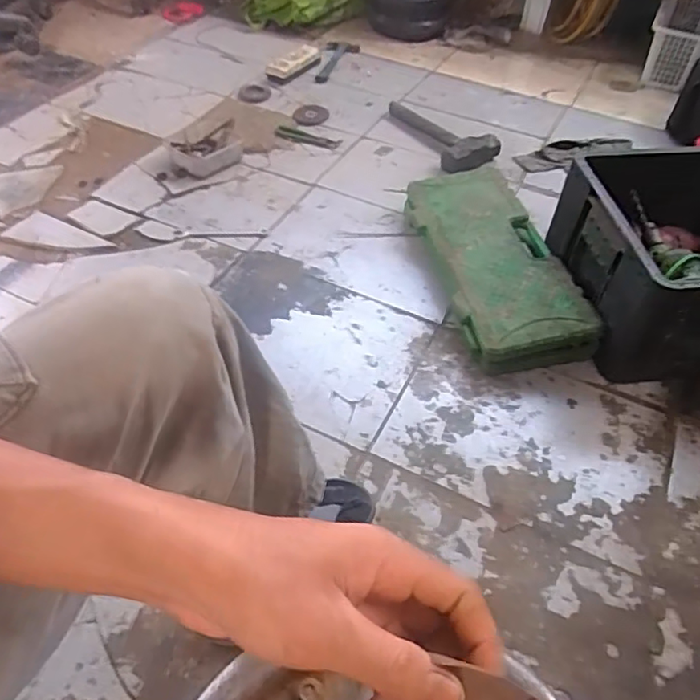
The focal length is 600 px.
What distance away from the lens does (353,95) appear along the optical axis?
5.371 ft

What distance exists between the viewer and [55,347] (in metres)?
0.336

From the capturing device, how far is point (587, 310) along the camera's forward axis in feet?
3.168

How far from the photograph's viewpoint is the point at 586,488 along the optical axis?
853mm

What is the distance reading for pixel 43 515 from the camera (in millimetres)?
248

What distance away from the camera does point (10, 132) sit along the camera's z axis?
145.1cm

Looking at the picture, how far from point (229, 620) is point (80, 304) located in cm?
21.0

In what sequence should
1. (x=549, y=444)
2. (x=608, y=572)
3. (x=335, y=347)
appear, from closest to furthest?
1. (x=608, y=572)
2. (x=549, y=444)
3. (x=335, y=347)

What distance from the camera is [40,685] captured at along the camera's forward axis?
659mm

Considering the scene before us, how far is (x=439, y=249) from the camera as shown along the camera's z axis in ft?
3.617

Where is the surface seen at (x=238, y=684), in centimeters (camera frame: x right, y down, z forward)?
(-7.8, 23.2, 41.4)

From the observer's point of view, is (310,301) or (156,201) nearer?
(310,301)

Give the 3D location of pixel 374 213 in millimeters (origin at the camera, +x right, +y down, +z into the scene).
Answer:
(53, -297, 1298)

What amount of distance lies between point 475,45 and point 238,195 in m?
1.041

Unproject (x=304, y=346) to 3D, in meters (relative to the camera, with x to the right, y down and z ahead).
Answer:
(-0.076, -0.006, 1.007)

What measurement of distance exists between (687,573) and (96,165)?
137.1 cm

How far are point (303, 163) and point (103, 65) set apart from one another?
771mm

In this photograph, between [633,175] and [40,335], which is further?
[633,175]

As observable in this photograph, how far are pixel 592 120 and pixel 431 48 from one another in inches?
23.01

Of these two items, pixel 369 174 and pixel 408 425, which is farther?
pixel 369 174

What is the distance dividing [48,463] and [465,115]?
1598mm

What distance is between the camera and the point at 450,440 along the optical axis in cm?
89.9

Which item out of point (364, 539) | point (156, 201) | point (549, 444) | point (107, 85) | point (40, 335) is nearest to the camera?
point (364, 539)
